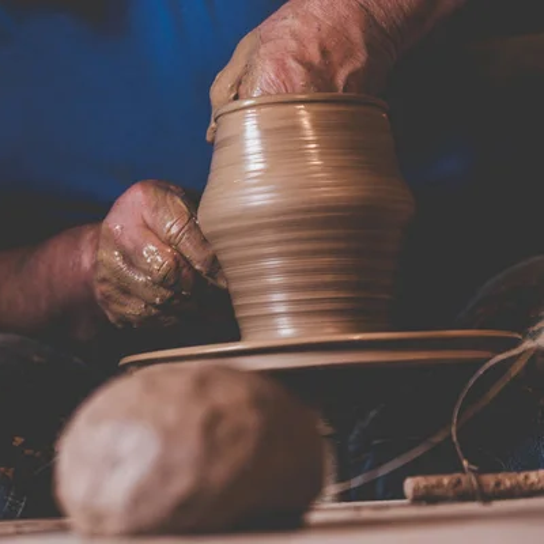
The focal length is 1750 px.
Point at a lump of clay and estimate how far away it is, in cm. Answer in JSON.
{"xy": [188, 454], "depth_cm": 91.3}
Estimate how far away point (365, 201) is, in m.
1.34
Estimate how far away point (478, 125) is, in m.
1.90
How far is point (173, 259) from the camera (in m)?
1.55
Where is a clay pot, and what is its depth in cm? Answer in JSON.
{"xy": [305, 214], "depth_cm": 133.4}
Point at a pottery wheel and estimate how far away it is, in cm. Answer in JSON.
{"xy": [340, 350], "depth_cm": 119.6}
